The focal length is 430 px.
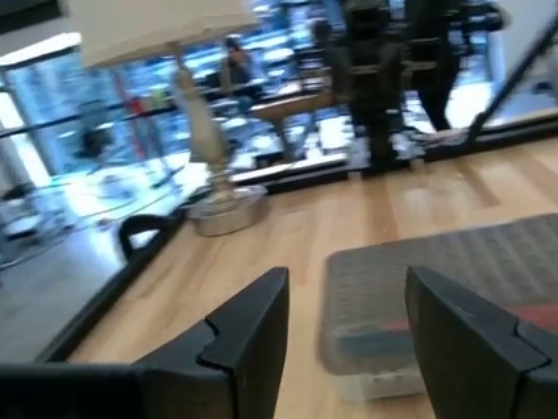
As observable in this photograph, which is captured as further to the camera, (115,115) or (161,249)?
(115,115)

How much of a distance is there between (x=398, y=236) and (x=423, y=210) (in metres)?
0.07

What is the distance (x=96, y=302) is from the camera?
52.8cm

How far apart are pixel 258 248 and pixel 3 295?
10.157 feet

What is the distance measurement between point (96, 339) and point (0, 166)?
14.433ft

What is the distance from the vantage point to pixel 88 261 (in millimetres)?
3169

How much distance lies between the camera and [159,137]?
439.8cm

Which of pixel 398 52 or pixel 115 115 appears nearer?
pixel 398 52

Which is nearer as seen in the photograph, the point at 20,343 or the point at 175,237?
the point at 175,237

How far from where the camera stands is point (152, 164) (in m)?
4.49

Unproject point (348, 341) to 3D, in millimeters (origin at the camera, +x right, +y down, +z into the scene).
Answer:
(44, 84, 268)

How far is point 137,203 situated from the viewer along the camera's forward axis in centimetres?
400.6

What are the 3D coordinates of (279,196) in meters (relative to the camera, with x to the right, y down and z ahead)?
(0.003, -0.022, 0.759)

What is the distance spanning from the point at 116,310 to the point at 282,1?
376.6 cm

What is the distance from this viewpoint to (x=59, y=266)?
3248 millimetres

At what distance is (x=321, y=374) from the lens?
330 mm

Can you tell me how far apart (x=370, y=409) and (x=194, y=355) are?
0.860 ft

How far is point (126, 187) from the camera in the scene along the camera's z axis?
4.34m

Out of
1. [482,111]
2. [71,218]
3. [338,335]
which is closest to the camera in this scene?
[338,335]

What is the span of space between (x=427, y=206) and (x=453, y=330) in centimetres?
51.4

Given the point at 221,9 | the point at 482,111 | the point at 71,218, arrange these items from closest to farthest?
the point at 221,9 < the point at 482,111 < the point at 71,218

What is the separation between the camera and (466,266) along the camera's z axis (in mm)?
300

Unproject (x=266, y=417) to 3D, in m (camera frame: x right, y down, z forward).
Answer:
(-0.002, 0.039, 0.080)
